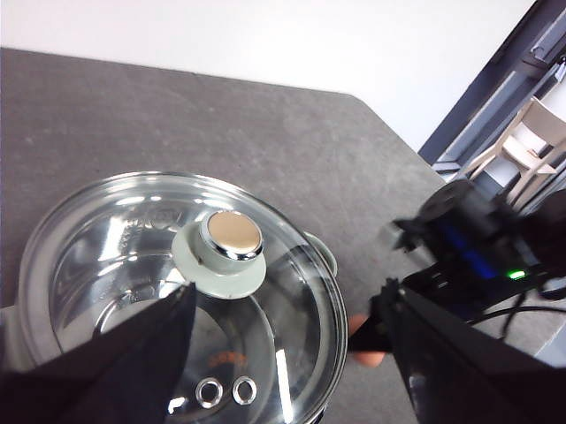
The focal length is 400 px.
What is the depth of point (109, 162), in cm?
53.8
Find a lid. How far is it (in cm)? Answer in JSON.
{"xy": [268, 352], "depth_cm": 37.4}
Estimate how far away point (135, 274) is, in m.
0.365
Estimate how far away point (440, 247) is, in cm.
36.4
